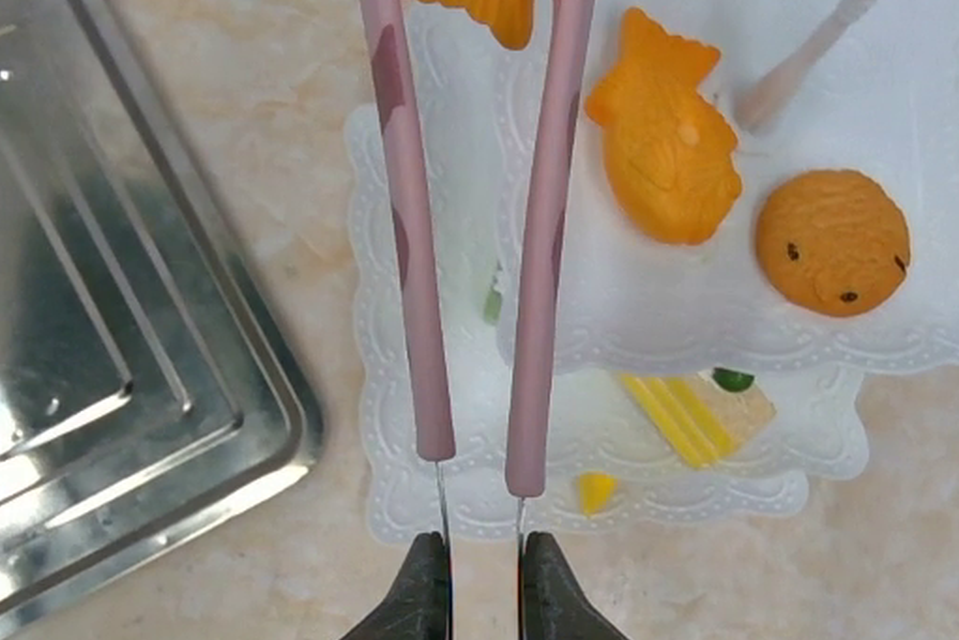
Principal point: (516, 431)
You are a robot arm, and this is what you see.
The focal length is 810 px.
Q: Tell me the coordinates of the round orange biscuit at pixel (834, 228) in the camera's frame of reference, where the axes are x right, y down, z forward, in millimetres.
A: (83, -54, 213)
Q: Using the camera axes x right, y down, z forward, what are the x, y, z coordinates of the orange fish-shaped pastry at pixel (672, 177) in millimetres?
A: (39, -64, 202)
